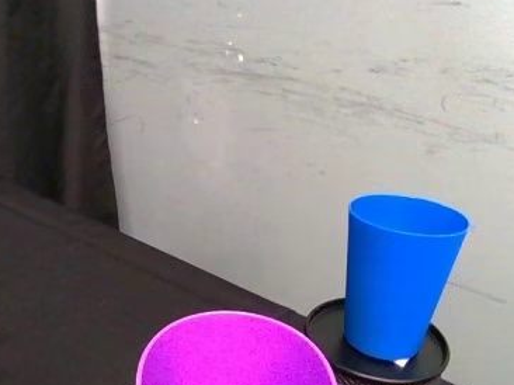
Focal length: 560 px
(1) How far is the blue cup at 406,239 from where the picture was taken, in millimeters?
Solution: 278mm
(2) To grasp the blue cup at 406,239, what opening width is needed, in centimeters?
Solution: 5.0cm
